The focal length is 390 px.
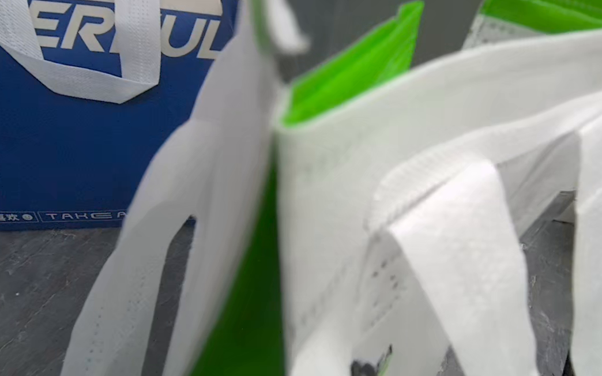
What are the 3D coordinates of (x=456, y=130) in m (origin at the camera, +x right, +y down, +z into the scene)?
(0.032, -0.011, 0.076)

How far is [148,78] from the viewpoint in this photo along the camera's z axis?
0.908 feet

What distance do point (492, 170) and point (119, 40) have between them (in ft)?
0.831

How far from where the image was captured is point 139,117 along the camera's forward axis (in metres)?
0.303

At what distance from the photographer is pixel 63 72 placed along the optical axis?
0.888ft

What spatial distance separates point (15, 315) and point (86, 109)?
15.0cm

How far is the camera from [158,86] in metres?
0.290

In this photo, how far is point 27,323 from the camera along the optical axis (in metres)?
0.312

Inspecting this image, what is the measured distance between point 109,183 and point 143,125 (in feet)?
0.208

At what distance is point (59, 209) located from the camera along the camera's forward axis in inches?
13.78

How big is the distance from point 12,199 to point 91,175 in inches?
2.52

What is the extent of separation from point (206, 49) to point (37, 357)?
0.752 ft

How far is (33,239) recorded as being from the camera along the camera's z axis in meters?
0.364

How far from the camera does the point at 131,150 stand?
1.056 ft

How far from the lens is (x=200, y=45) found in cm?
27.9

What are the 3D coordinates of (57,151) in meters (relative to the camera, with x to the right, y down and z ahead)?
(-0.180, -0.027, 0.315)

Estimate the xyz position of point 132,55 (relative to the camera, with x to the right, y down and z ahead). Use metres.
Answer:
(-0.109, -0.083, 0.266)
